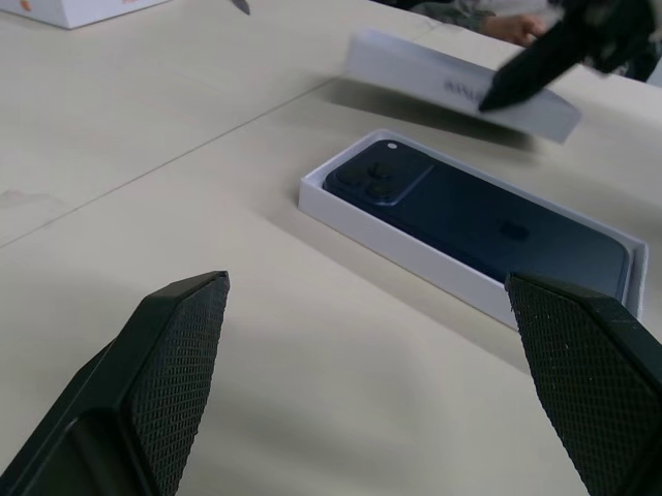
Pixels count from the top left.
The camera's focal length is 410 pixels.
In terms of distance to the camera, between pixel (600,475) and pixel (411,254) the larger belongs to pixel (411,254).
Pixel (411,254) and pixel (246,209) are 9.7 centimetres apart.
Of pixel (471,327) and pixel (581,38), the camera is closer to pixel (471,327).
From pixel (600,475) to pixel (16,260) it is 22.7 centimetres.
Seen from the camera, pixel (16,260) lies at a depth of 18.5 centimetres.
